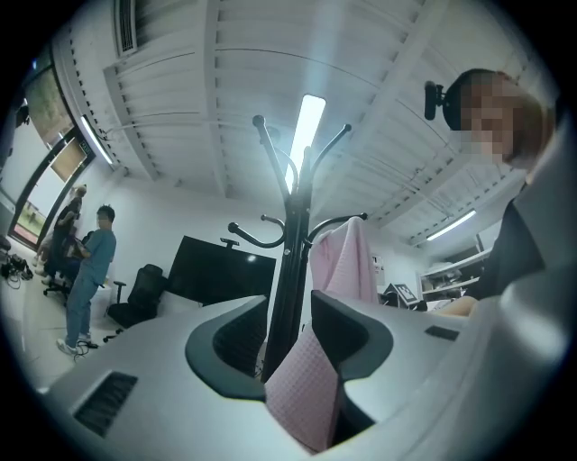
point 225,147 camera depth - 1.7 meters.
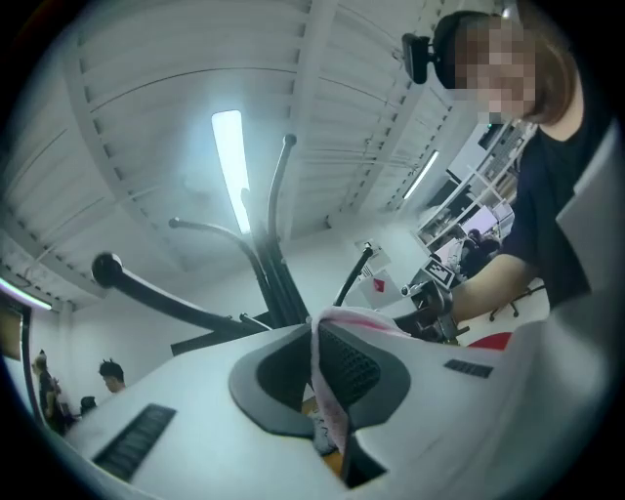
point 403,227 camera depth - 3.3 meters.
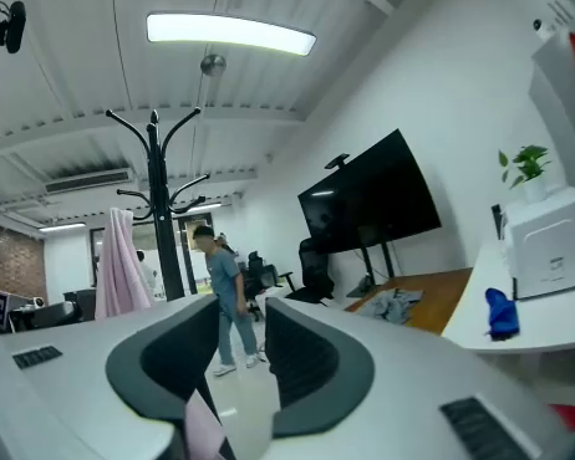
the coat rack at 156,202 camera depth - 0.4 meters.
